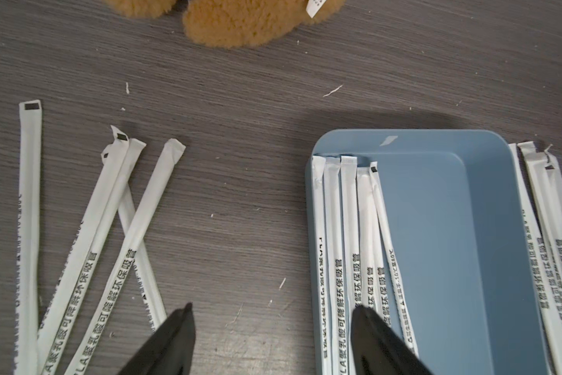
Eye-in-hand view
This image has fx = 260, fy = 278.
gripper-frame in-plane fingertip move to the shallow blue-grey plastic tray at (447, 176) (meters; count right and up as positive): 0.180, -0.024
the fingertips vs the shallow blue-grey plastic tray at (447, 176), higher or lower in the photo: lower
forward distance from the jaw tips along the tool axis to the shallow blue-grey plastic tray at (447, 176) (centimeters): 16.7
